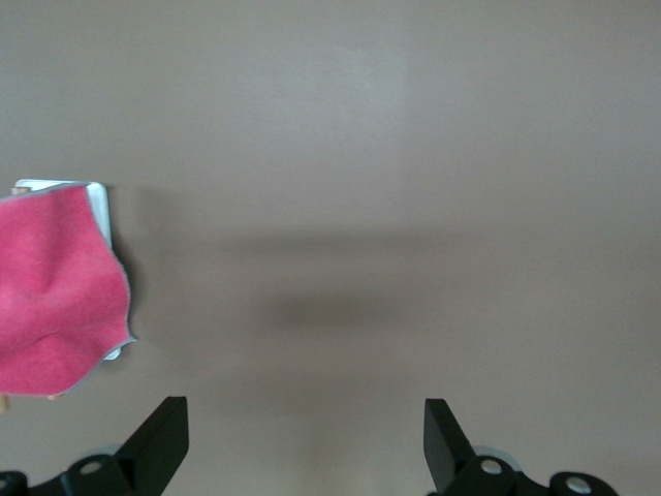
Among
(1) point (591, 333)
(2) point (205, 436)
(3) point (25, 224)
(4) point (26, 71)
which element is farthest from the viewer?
(2) point (205, 436)

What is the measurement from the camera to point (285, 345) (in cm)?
54.4

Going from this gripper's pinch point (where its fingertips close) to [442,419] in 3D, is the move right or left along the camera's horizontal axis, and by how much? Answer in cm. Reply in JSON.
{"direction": "right", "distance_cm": 4.5}

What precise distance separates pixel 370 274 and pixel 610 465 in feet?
1.555

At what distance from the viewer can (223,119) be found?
0.471 metres

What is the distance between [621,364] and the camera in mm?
551

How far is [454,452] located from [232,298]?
1.463 ft

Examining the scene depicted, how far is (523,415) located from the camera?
0.572 m

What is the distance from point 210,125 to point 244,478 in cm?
50.9

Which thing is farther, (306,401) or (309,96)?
(306,401)

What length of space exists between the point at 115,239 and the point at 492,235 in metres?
0.480

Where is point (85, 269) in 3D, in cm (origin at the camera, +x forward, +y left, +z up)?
(44.6, 27.9, -1.9)

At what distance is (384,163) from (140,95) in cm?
29.8

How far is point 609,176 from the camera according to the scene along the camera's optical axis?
19.17 inches

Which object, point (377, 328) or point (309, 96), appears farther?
point (377, 328)

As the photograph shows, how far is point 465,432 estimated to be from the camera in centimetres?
57.9

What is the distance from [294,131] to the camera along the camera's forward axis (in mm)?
475

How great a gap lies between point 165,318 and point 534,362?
0.508 metres

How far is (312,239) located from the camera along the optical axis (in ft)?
1.663

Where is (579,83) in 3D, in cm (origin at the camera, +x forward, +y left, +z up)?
(46.1, -28.6, 19.7)

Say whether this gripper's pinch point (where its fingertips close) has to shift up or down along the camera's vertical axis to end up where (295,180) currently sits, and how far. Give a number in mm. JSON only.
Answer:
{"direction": "up", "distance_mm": 150}

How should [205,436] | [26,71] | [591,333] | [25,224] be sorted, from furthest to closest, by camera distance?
[205,436] > [591,333] > [26,71] > [25,224]

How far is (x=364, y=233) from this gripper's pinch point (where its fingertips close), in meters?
0.355

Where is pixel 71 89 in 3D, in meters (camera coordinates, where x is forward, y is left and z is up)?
(0.463, 0.306, 0.191)

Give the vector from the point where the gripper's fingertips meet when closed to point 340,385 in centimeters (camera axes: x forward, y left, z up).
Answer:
(39.5, -2.0, -12.4)

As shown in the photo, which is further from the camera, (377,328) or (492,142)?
(377,328)

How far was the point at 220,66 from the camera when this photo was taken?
457 mm
